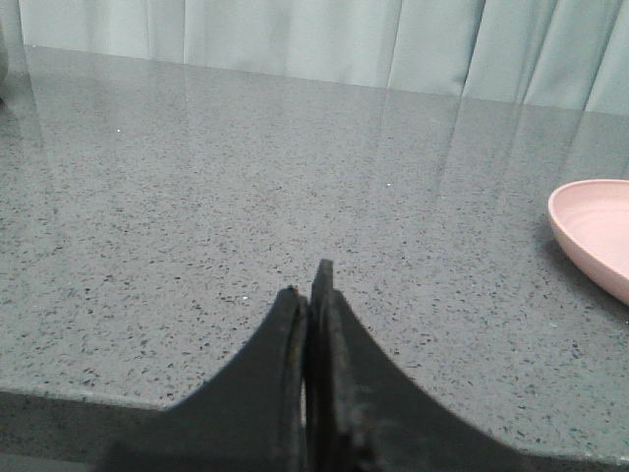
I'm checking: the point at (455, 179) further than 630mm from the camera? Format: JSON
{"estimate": false}
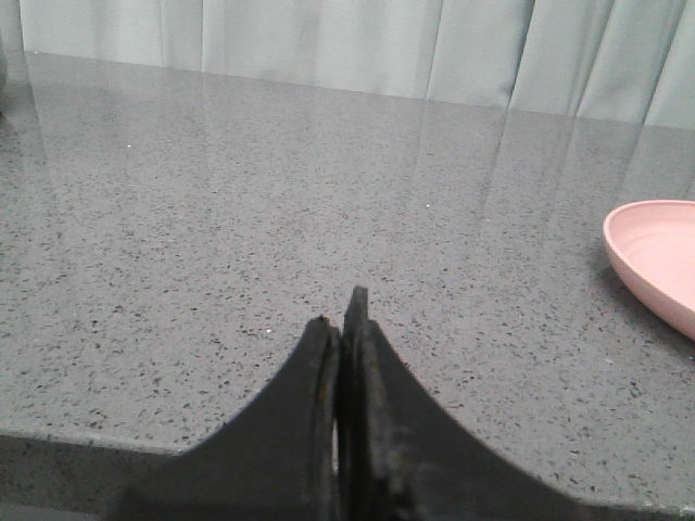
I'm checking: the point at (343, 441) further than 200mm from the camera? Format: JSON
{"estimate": false}
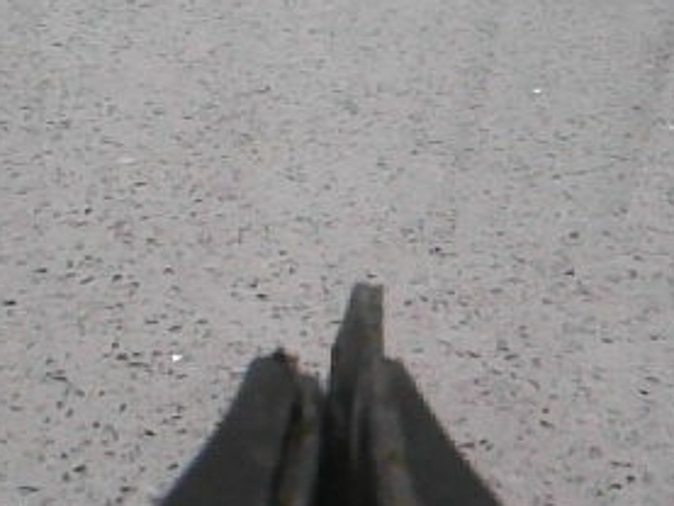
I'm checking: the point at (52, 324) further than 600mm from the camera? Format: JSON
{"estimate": false}
